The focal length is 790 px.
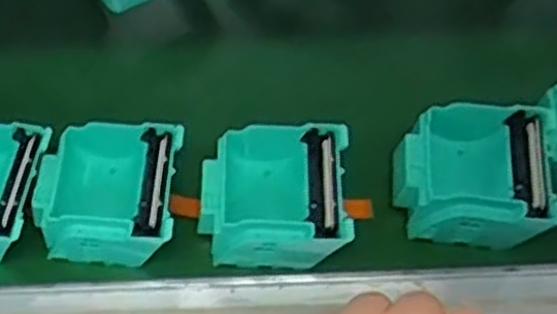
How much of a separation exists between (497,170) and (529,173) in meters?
0.04

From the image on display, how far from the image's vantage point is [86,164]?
0.46 m

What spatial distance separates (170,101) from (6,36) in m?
0.13

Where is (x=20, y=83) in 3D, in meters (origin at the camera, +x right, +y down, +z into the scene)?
(-0.173, -0.050, 0.515)

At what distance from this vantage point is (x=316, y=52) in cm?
53.6

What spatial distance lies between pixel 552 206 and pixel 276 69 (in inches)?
7.46

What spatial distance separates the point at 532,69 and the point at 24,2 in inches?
13.76

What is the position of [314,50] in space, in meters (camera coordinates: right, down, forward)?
(0.022, -0.070, 0.536)

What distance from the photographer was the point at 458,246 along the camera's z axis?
1.497 ft

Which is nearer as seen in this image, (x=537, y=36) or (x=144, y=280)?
(x=144, y=280)

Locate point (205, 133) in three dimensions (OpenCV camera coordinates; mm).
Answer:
(-46, -15, 498)

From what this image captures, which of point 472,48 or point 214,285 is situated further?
point 472,48

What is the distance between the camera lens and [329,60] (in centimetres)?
53.4

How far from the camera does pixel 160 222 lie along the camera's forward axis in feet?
1.36

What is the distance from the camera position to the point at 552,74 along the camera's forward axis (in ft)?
1.79

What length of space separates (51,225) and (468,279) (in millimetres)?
231

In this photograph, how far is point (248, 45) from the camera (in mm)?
532

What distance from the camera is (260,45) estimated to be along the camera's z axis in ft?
1.75

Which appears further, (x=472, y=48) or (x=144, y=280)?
(x=472, y=48)

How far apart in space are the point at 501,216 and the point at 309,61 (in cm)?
16.7

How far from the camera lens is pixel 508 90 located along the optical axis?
0.54 m
